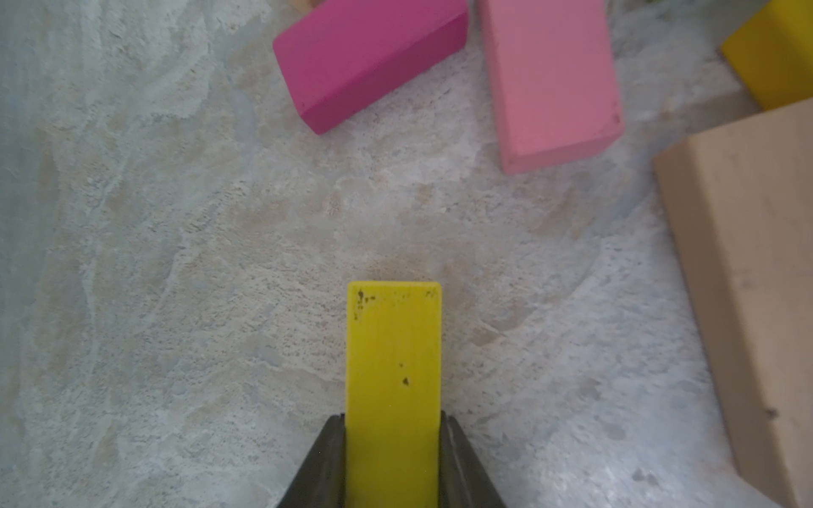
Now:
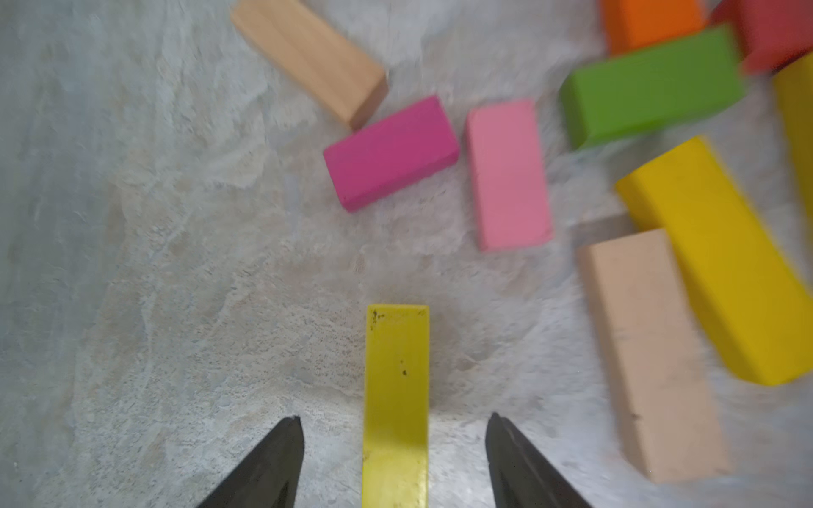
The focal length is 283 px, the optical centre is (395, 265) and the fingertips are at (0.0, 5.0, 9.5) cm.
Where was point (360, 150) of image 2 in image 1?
[321, 31]
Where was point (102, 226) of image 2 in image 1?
[35, 182]
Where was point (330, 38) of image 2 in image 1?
out of view
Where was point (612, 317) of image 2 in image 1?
[728, 252]
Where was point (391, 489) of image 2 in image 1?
out of view
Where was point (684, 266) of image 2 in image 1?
out of view
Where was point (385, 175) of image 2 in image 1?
[359, 64]
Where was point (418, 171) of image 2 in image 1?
[405, 55]
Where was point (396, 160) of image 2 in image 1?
[374, 39]
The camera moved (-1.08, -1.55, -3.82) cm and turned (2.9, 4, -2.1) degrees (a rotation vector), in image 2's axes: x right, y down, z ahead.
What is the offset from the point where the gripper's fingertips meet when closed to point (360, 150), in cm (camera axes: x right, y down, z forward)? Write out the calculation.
In image 1: (321, 31)
Lens distortion: small
Corrected for the turn = (321, 31) rotated by (-2.9, -4, 2.1) degrees = (311, 47)
Parallax in y = 47 - 150 = -103 px
Pixels from centre = 47 - 265 = -218 px
Depth = (focal length · move down - pixels from centre · move ahead) / parallax = (283 · (-1.55) - (-218) · (-3.82)) / (-103) = (-438.65 - 832.76) / (-103) = -1271.41 / (-103) = 12.3 cm
Right of the camera ≈ -1.5 cm
Down from the camera ≈ -4.7 cm
Offset = (right, down, depth) - fingertips = (-1.5, -4.7, 12.3) - (0.0, 5.0, 9.5) = (-1.5, -9.7, 2.8) cm
Between the fingers? no
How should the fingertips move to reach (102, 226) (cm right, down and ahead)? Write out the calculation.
In image 1: (35, 182)
Lens distortion: small
Corrected for the turn = (35, 182) rotated by (-2.9, -4, 2.1) degrees = (-12, 175)
Parallax in x = -12 - 102 = -114 px
Pixels from centre = -12 - 395 = -407 px
Depth = (focal length · move right - pixels from centre · move ahead) / parallax = (283 · (-1.08) - (-407) · (-3.82)) / (-114) = (-305.64 - 1554.74) / (-114) = -1860.38 / (-114) = 16.3 cm
Right of the camera = (x - centre x) · depth / focal length = (102 - 395) · 16.3 / 283 = -16.9 cm
Down from the camera = (y - centre y) · depth / focal length = (226 - 265) · 16.3 / 283 = -2.2 cm
Offset = (right, down, depth) - fingertips = (-16.9, -2.2, 16.3) - (0.0, 5.0, 9.5) = (-16.9, -7.2, 6.8) cm
Between the fingers? no
